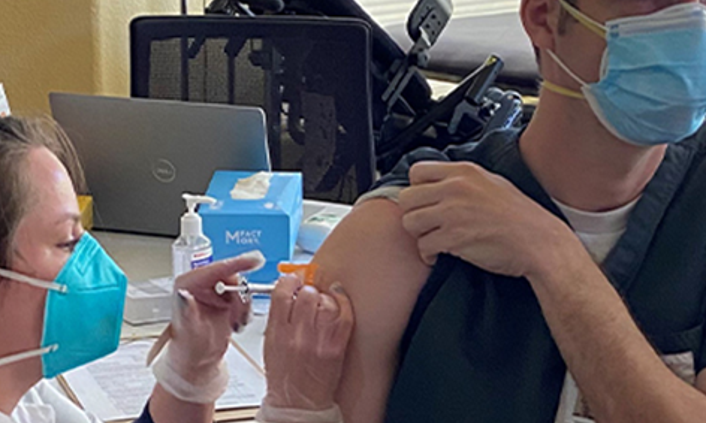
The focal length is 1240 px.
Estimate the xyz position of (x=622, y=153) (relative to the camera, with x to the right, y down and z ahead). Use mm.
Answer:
(266, -57, 1230)

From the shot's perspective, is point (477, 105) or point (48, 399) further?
point (477, 105)

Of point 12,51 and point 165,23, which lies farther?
point 12,51

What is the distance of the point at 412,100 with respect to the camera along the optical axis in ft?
9.56

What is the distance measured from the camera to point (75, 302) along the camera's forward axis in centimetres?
129

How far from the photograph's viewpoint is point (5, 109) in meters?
1.97

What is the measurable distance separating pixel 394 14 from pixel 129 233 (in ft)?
7.37

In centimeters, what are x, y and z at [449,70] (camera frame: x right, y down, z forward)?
(26, -38, 333)

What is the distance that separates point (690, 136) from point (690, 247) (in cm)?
14

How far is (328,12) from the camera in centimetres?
288

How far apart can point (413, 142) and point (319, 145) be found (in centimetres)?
32

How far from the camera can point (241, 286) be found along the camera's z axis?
1.41 meters

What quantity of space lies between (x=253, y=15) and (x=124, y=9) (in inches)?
25.4

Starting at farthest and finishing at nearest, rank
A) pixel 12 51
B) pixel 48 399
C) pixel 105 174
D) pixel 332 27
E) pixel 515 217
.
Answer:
1. pixel 12 51
2. pixel 332 27
3. pixel 105 174
4. pixel 48 399
5. pixel 515 217

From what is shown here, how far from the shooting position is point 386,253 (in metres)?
1.22

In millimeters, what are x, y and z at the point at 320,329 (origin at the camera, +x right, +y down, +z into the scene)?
(-31, 113, 1176)

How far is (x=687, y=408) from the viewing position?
1.06 metres

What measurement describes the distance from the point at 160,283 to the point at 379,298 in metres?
0.79

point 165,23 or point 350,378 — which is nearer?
point 350,378

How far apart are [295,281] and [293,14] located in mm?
1752

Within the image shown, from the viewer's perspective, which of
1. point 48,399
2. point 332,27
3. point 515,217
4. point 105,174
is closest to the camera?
point 515,217

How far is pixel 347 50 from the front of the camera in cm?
255

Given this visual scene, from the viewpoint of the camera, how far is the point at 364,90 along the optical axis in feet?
8.41
